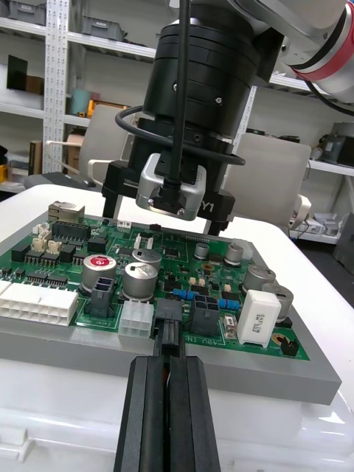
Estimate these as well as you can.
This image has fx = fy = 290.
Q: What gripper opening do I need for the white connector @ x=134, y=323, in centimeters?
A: 1.4 cm
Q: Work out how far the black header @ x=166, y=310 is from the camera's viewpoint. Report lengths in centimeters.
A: 13.5 cm
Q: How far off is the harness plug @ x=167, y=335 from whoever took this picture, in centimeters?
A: 12.2 cm
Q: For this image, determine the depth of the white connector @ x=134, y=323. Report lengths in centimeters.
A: 12.9 cm
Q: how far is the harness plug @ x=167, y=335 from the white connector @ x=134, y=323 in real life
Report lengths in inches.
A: 0.7 in
